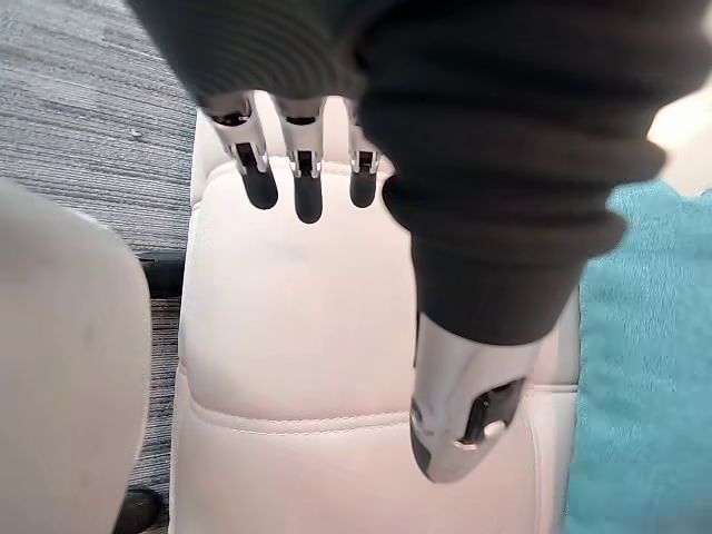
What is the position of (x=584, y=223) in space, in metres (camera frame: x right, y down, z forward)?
(0.036, -0.009, 0.055)

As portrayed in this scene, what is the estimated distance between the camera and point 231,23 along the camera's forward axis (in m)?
0.056

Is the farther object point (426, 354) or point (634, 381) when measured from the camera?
point (634, 381)

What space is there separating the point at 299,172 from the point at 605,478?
385mm

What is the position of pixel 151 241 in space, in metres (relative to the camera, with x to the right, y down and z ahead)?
(-0.359, -0.059, 0.567)

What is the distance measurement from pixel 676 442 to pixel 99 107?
33.16 inches

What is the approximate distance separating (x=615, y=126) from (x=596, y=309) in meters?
0.344

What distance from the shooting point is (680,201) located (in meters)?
0.296

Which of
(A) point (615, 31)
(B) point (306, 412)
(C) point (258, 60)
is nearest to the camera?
(A) point (615, 31)

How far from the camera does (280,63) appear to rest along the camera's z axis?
63 millimetres

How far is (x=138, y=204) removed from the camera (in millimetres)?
559

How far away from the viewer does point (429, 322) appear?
69 mm

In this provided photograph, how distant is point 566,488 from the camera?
33.9cm

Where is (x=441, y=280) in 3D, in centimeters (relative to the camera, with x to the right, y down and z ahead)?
(1.4, 0.1, 6.3)

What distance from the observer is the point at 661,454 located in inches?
11.36

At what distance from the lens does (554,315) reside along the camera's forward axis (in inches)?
2.46

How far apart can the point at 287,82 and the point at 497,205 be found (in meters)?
0.048

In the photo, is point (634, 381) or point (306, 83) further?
point (634, 381)

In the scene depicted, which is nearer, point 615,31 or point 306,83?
point 615,31

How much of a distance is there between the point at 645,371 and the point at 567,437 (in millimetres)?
100

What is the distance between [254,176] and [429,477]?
0.459 ft

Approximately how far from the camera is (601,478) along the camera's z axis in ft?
1.042

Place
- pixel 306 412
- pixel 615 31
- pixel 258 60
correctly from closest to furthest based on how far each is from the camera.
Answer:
1. pixel 615 31
2. pixel 258 60
3. pixel 306 412
